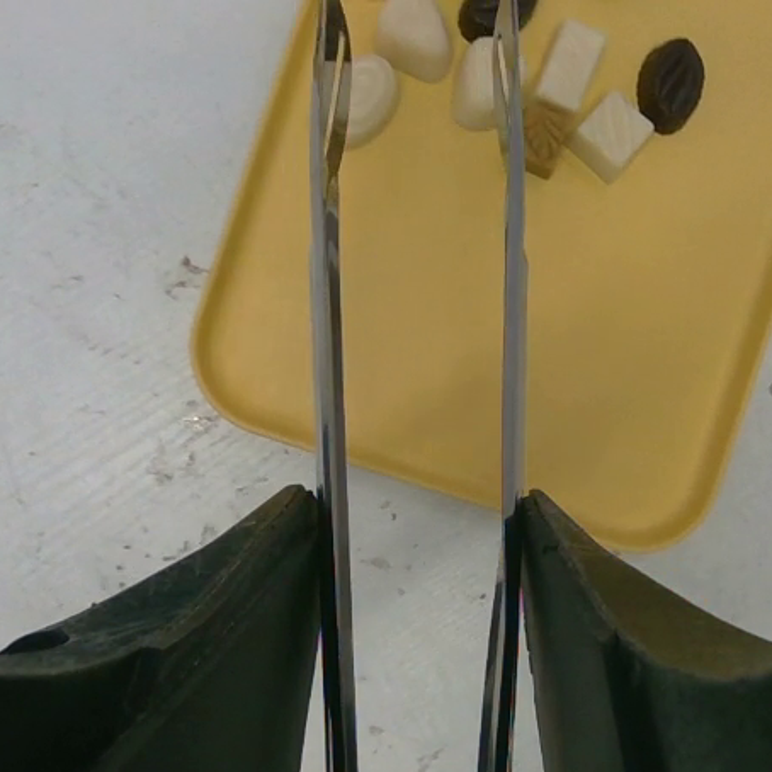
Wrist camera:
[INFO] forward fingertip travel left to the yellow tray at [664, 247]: 17 cm.
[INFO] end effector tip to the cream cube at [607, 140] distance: 20 cm.
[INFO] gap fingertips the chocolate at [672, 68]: 23 cm.
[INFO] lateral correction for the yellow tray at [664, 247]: Right.
